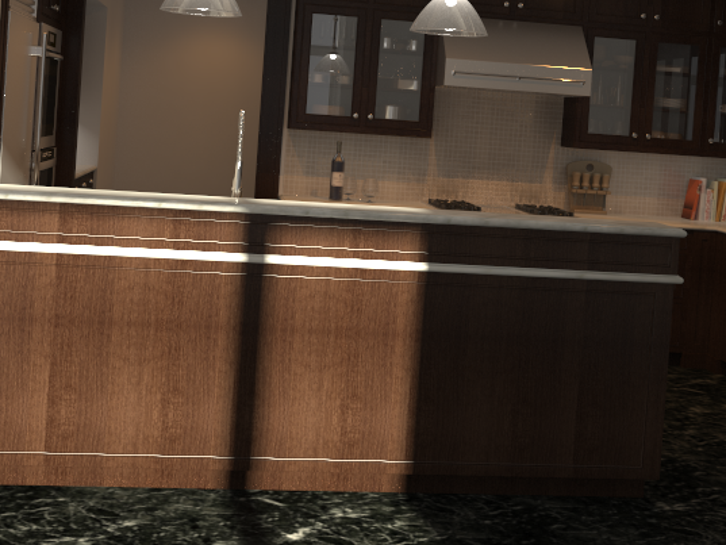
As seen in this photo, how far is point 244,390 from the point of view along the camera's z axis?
4560mm

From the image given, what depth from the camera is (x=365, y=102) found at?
7.45 meters

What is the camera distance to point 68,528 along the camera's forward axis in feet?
13.7

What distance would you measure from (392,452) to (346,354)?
0.42 metres

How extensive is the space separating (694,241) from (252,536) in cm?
426

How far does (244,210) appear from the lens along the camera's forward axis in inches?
175

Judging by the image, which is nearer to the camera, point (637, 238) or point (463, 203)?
point (637, 238)

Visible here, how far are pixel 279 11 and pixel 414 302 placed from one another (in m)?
3.58

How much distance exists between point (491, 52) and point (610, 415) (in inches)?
125

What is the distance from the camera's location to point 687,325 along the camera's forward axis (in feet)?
24.8

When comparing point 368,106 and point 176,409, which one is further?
point 368,106

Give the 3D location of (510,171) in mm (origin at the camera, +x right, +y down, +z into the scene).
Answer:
(985, -677, 7918)

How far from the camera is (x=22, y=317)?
14.5ft

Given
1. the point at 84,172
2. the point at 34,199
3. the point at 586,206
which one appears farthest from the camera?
the point at 84,172

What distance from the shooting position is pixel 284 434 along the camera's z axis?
4.60 meters

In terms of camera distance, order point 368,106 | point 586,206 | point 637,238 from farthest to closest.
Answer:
point 586,206 > point 368,106 > point 637,238

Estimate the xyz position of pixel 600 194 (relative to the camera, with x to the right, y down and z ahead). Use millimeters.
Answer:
(1582, -520, 7865)

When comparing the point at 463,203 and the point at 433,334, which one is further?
the point at 463,203

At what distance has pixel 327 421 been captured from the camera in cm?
461

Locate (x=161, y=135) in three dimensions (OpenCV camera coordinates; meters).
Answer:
(-1.87, -1.27, 11.11)

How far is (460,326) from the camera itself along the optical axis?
462 centimetres

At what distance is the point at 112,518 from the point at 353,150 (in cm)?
394

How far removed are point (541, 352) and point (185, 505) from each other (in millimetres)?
1447
